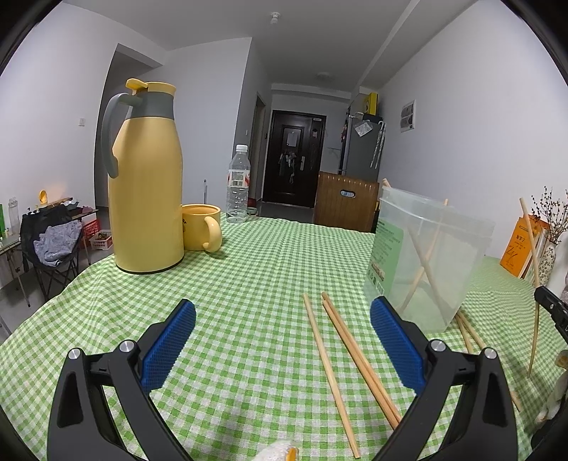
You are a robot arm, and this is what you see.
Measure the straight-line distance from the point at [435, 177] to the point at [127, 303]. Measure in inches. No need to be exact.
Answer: around 78 in
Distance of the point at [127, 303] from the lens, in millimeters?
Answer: around 233 mm
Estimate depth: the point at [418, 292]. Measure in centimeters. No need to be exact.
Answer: around 22 cm
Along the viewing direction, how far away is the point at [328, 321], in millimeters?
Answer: around 268 mm
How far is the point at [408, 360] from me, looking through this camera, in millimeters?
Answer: around 66 mm
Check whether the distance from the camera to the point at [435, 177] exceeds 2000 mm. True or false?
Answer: false
